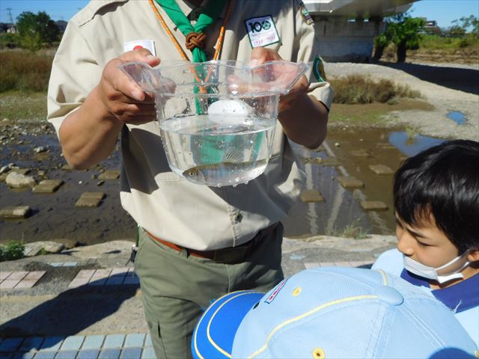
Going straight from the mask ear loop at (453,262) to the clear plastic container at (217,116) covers 530 mm.
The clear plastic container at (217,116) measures 155 mm across.
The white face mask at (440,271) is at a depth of 1064 mm.
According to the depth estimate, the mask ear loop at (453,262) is 1049 mm from the camera.
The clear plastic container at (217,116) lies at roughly 767 mm from the camera.
